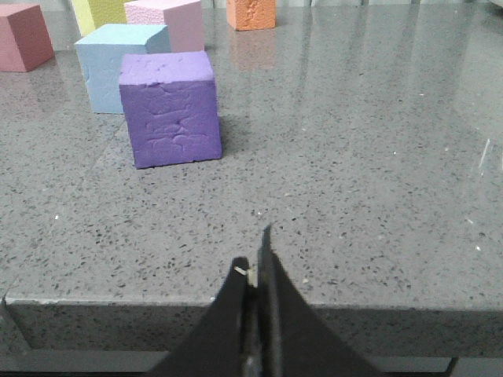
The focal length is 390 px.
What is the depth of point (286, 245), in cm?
20.0
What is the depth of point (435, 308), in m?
0.17
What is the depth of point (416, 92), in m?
0.36
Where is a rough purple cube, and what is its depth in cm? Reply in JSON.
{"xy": [170, 108], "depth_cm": 24.5}
